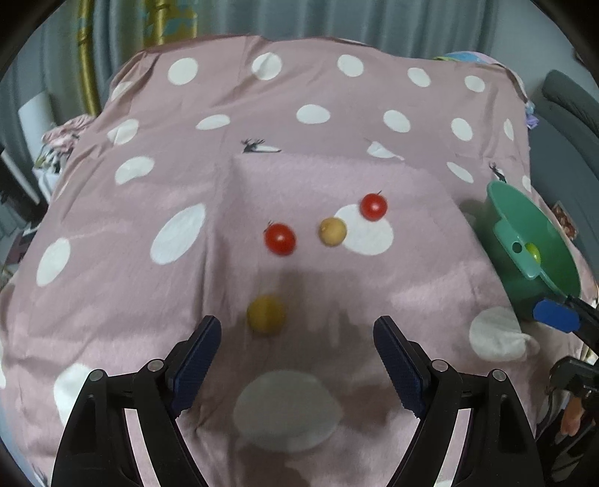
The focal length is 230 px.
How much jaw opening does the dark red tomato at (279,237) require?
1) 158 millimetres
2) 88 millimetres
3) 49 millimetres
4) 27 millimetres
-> 4)
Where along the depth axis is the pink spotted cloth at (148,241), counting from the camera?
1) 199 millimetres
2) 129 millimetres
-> 1)
